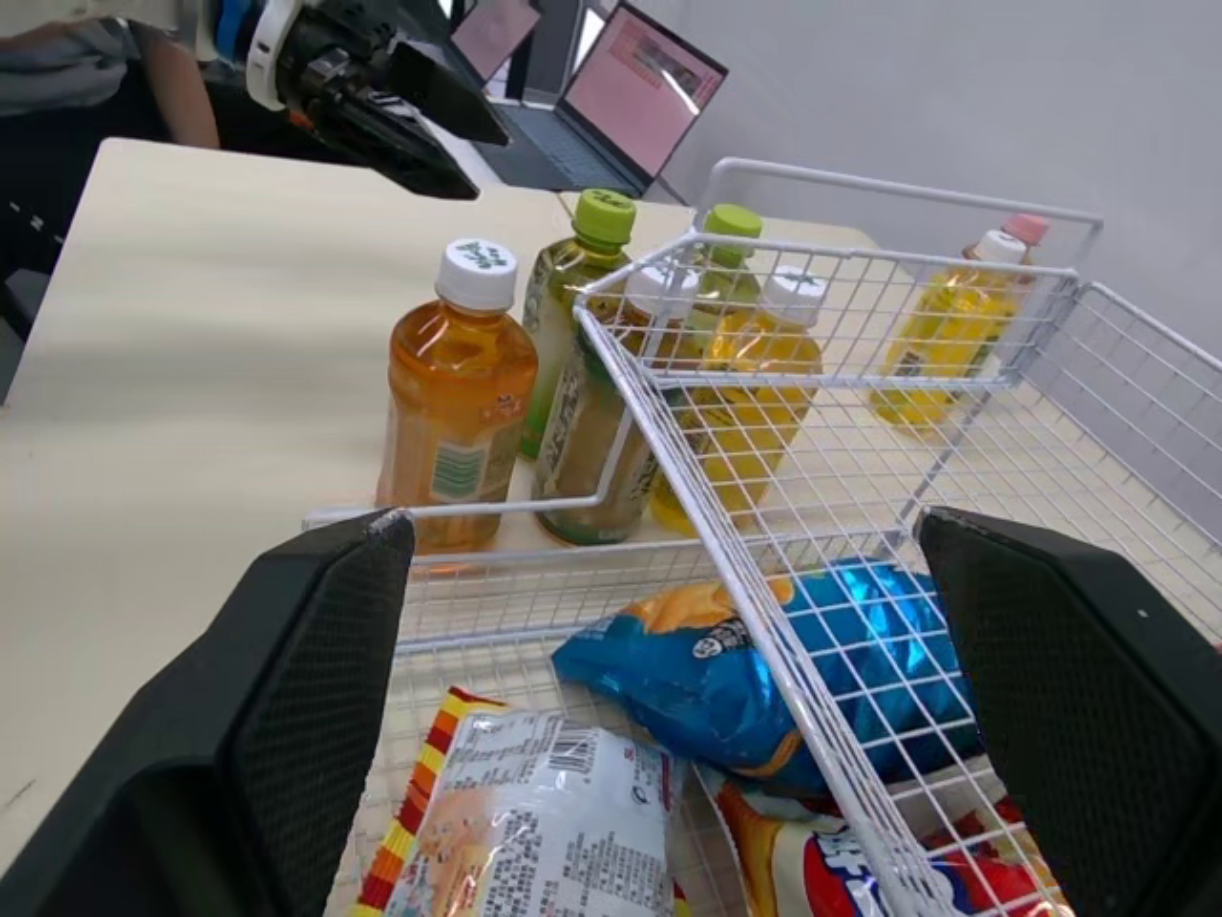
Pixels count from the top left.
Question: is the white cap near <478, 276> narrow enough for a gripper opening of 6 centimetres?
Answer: yes

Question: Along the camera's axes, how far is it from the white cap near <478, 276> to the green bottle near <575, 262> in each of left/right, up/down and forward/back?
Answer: right 3.1 centimetres, up 2.8 centimetres and forward 8.5 centimetres

